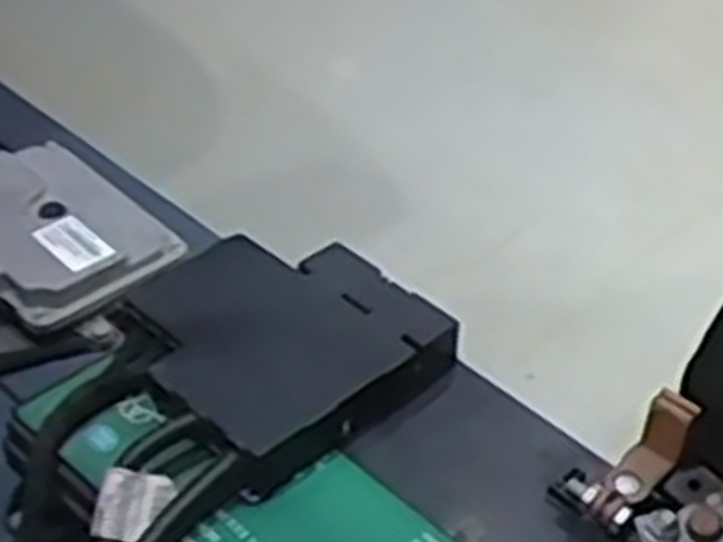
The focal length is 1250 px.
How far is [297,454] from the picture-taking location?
0.628m

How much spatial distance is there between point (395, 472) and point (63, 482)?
16.9 cm

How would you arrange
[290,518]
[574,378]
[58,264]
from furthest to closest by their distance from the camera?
[574,378], [58,264], [290,518]

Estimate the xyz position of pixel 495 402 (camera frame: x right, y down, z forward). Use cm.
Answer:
(7.2, 7.1, 66.7)

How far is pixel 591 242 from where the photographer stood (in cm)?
134.8

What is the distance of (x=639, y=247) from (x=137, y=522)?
852 mm

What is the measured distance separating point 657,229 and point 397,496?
0.829 meters

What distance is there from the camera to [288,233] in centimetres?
147.7

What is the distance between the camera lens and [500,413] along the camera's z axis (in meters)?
0.662

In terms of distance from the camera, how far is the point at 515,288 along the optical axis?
127.5 cm

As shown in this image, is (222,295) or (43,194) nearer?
(222,295)

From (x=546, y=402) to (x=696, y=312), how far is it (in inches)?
7.65

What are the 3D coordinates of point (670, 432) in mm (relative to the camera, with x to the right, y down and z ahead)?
(153, 80, 609)

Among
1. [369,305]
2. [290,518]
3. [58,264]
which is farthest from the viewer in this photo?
[58,264]

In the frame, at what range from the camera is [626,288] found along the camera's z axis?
129.1cm

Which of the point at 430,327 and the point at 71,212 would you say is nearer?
the point at 430,327

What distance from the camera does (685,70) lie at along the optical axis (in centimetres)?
207.3

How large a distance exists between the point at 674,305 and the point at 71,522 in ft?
2.553

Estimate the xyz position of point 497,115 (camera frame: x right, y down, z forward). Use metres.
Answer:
(0.220, -0.253, 2.044)

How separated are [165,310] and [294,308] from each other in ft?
0.226

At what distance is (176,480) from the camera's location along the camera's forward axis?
63.0 centimetres

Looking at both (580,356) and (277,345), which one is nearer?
(277,345)

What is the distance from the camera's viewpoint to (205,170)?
141.3 centimetres
